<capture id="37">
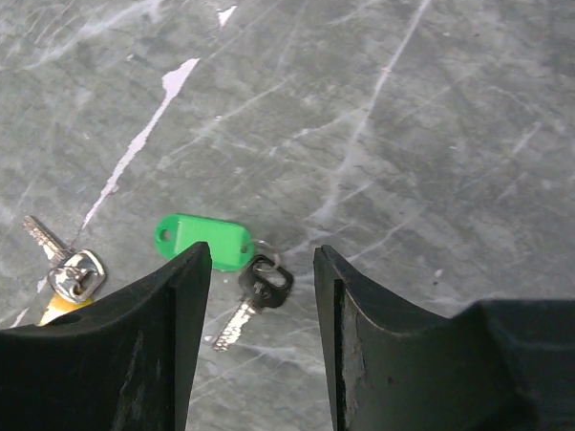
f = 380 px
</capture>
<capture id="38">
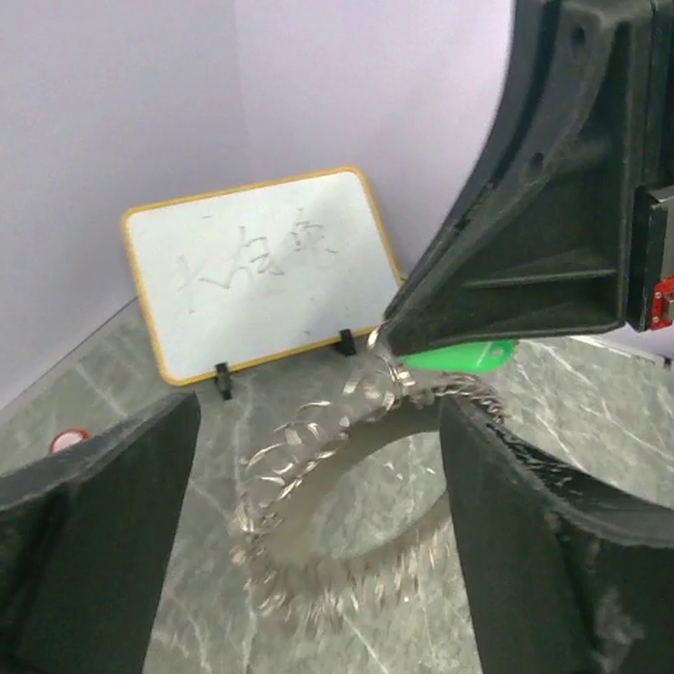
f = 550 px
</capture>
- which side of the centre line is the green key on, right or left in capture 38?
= right
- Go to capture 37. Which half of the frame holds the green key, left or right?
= left
